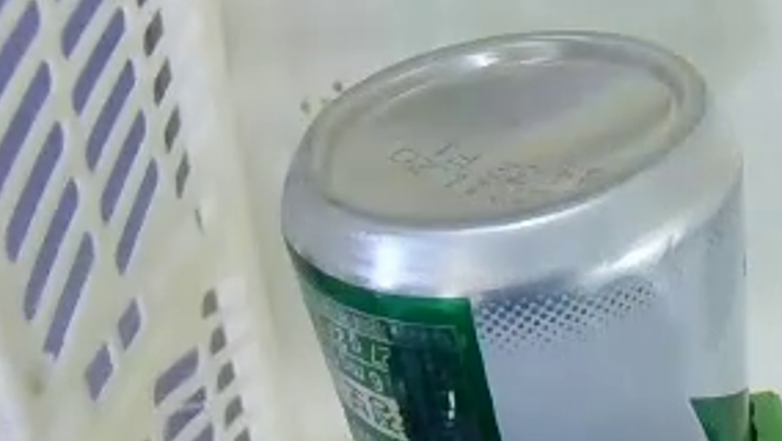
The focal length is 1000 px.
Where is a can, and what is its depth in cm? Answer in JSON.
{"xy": [510, 213], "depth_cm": 9.6}
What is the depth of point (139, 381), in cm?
20.8
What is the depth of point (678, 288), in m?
0.10
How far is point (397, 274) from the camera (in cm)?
9.7
